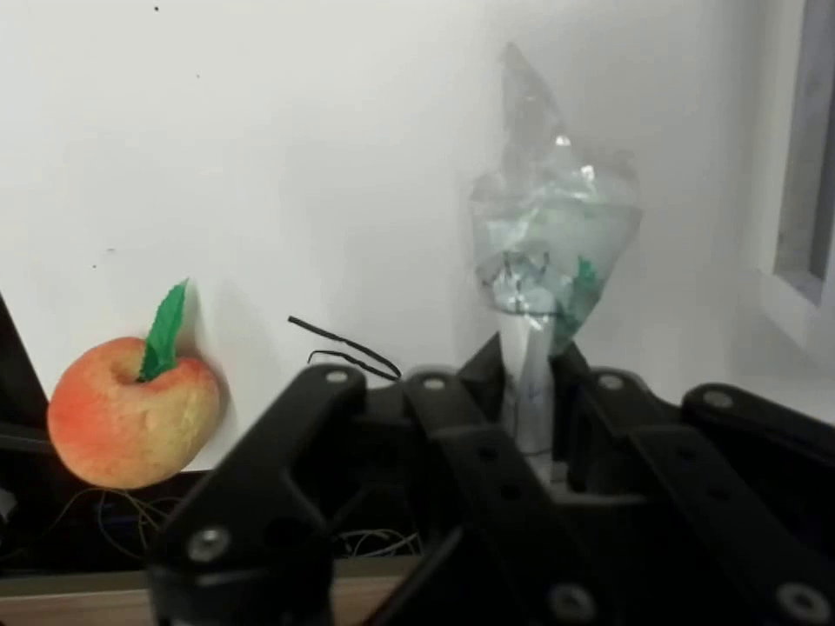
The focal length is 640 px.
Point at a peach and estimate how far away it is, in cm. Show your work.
Pixel: (130, 421)
Opposite edges: (54, 391), (207, 442)
Apparent size = √((207 - 54)² + (442 - 391)²) = 161 px
True size ≈ 7.5 cm
Depth = focal length · true size / apparent size = 640 · 7.5 / 161 = 29.8 cm
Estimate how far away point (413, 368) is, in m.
0.327
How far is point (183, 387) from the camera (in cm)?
31.5
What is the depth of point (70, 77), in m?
0.288
